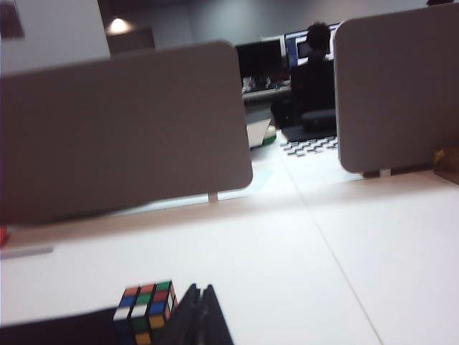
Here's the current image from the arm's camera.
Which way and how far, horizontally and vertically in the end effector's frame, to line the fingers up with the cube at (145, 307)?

left 90 millimetres and down 231 millimetres

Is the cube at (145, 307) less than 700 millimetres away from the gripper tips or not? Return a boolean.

true

